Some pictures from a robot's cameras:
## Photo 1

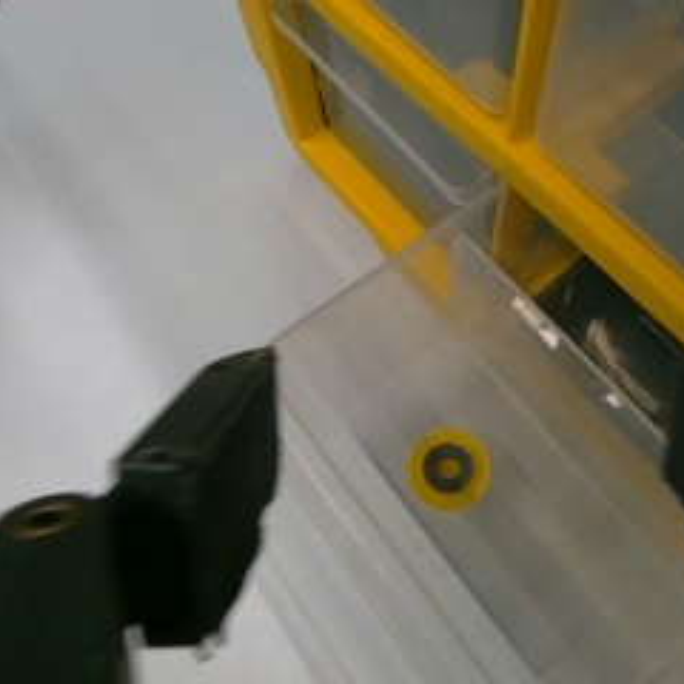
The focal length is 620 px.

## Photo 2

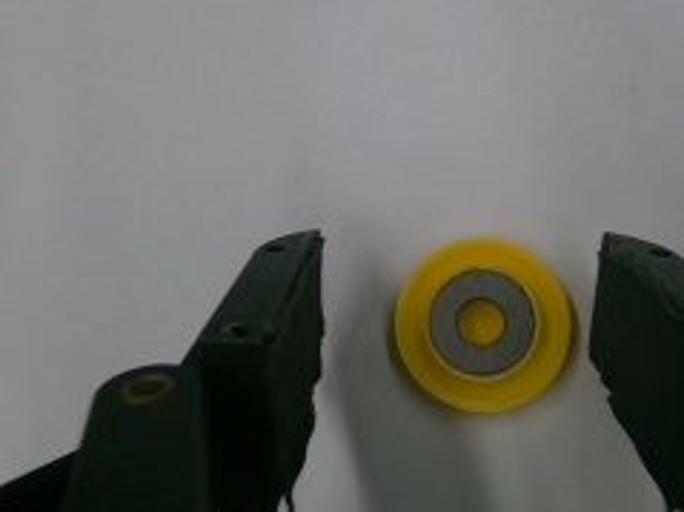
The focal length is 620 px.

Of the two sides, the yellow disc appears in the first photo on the right.
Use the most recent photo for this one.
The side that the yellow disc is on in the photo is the right.
